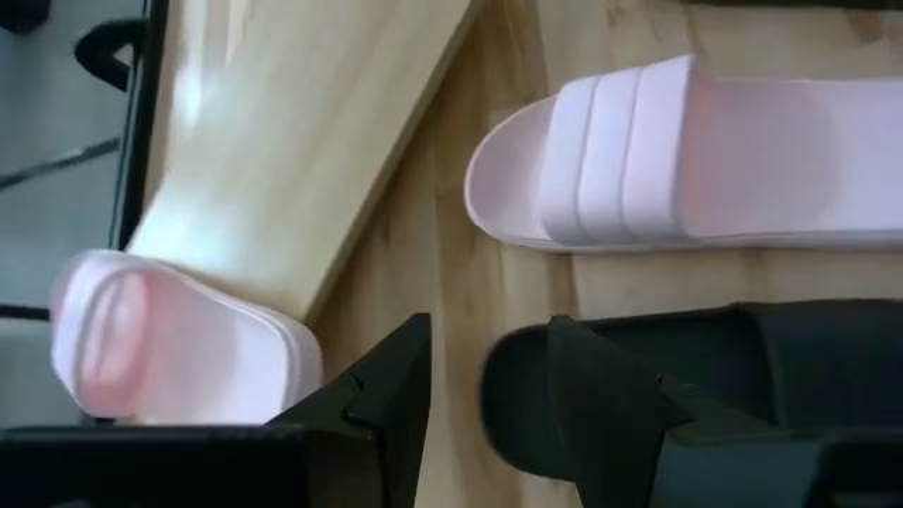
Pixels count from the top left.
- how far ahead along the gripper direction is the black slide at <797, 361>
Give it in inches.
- 3.0 inches from the fingertips.
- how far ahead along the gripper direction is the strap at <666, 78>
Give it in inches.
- 5.7 inches from the fingertips.
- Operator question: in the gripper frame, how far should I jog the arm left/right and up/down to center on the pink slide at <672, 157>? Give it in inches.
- Shift 3.5 inches to the right and 1.1 inches up.
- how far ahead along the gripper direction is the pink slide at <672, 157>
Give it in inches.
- 4.5 inches from the fingertips.
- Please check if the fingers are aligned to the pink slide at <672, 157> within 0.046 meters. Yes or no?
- No
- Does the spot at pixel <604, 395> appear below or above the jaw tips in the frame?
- In the frame, the spot at pixel <604, 395> is below the jaw tips.
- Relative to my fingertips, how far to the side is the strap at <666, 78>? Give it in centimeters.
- Looks like 9.4 centimeters to the right.
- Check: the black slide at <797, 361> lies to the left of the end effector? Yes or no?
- No
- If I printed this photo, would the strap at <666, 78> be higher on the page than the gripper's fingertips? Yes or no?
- Yes.
